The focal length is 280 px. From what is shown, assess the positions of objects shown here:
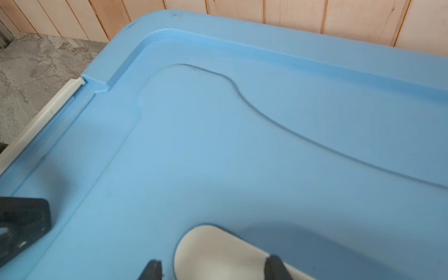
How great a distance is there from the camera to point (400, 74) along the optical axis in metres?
0.124

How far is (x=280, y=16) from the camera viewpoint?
1.080ft

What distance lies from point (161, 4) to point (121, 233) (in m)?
0.339

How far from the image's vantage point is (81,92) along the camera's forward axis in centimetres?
16.0

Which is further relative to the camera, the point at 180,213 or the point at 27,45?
the point at 27,45

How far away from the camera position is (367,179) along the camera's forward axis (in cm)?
11.0

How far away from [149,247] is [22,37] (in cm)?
61.5

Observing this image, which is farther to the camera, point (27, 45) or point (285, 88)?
point (27, 45)

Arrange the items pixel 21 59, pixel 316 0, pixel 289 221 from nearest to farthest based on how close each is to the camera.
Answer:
pixel 289 221, pixel 316 0, pixel 21 59

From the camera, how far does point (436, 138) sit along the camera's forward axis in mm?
113

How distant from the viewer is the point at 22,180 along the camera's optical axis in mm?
136

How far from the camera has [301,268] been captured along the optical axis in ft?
0.324

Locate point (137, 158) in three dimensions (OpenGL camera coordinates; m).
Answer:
(-0.042, -0.008, -0.133)

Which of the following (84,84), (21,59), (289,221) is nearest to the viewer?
(289,221)

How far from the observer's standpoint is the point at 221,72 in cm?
15.2

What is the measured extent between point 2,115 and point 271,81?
1.548 feet

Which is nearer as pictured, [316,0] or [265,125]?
[265,125]

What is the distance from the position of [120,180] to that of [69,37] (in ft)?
1.614

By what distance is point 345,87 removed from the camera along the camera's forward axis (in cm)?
13.2

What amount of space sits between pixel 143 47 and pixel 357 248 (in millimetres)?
149

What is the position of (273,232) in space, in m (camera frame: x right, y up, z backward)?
(0.018, -0.031, -0.106)

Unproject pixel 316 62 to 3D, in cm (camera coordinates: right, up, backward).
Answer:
(4.5, 3.6, -13.6)

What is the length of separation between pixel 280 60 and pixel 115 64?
0.097 metres
